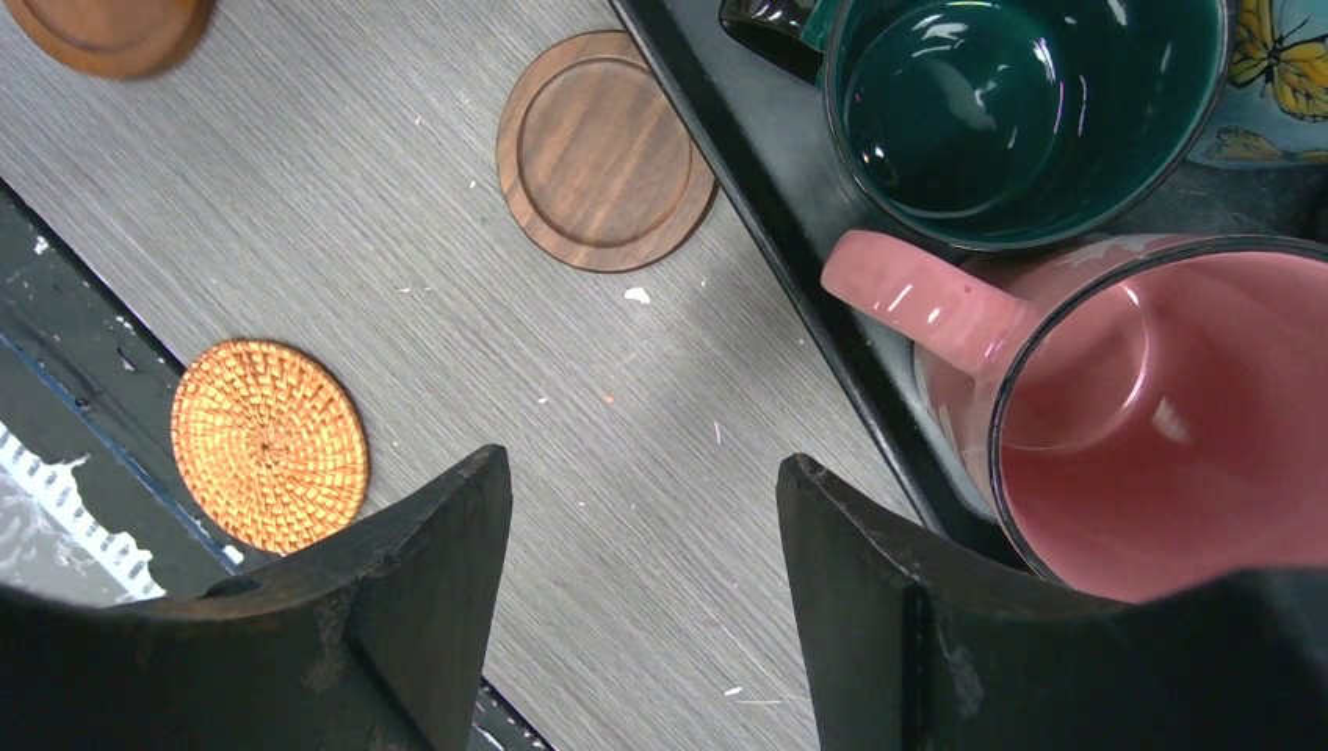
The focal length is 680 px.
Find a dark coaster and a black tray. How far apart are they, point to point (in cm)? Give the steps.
Dark coaster: at (603, 149), depth ~ 26.3 cm
Black tray: at (785, 205), depth ~ 25.5 cm
Gap in the image plane ~ 7.3 cm
Depth gap = 26.3 - 25.5 = 0.8 cm
Total distance = sqrt(gap in the image plane**2 + depth gap**2) = sqrt(7.3**2 + 0.8**2) = 7.3 cm
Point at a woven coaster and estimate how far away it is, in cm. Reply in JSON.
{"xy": [270, 446], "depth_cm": 32.5}
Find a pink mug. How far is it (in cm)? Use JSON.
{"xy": [1143, 407], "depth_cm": 23.6}
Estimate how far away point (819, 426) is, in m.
0.275
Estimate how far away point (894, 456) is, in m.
0.246
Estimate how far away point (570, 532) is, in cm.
30.9
